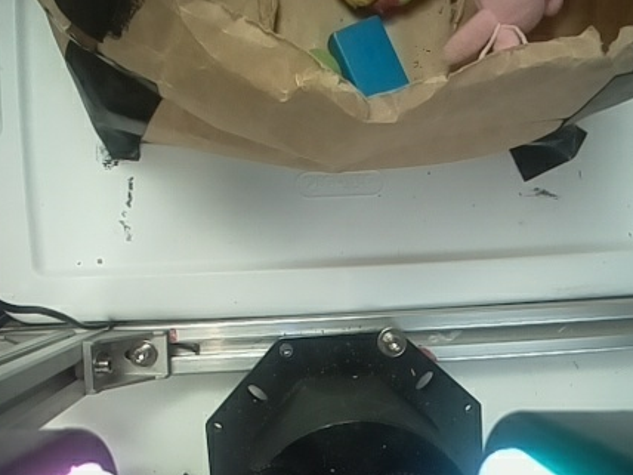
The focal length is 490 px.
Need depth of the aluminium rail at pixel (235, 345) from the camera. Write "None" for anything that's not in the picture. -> 30.1cm
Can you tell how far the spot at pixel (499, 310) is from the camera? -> 29.7cm
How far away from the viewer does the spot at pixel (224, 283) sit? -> 29.4cm
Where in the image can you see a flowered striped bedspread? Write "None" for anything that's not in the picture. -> None
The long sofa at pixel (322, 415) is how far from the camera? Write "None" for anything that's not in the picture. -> None
